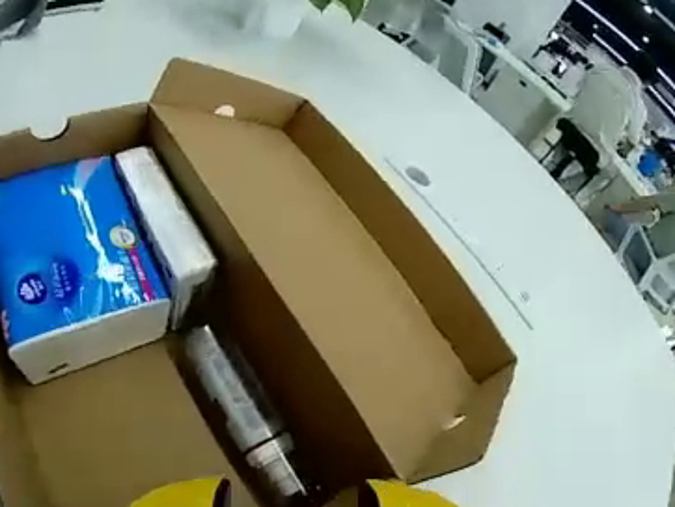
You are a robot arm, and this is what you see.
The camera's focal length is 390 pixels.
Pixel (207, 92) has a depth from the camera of 28.3 centimetres.
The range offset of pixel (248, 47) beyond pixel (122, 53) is 15.4 centimetres.
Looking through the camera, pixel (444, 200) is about 52.9 centimetres away.
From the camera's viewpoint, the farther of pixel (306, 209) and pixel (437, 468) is pixel (306, 209).
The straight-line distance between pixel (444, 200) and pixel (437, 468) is 42.2 centimetres.
